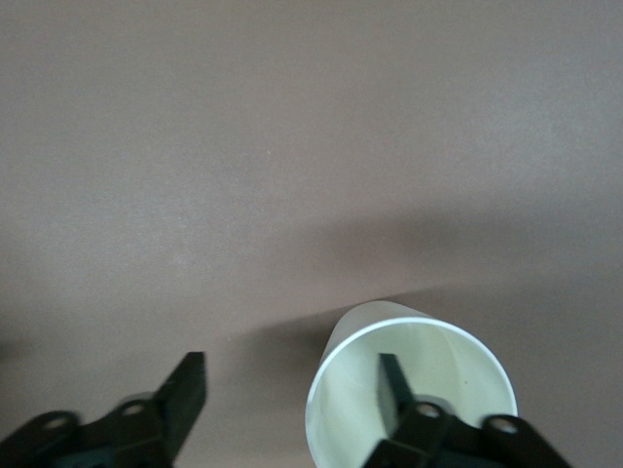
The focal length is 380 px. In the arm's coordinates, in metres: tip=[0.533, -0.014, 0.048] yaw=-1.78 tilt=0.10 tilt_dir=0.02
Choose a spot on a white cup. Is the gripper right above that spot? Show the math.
White cup: pixel (446, 365)
Spot straight below the gripper: (299, 346)
Error right in the picture ≈ 0.078 m
Error up in the picture ≈ -0.005 m
Picture right, in the arm's axes = (cos(yaw), sin(yaw)) = (cos(-1.78), sin(-1.78)) = (-0.208, -0.978)
Picture up, in the arm's axes = (-sin(yaw), cos(yaw)) = (0.978, -0.208)
Move = error right × picture right + error up × picture up = 0.078 × (-0.208, -0.978) + (-0.005) × (0.978, -0.208) = (-0.021, -0.075) m
Goal = tip + move = (0.533, -0.014) + (-0.021, -0.075) = (0.512, -0.089) m
Distance to move = √((-0.021)² + (-0.075)²) = 0.078 m
Lined up (within 0.02 m)? 0.078 ≥ 0.02, so no
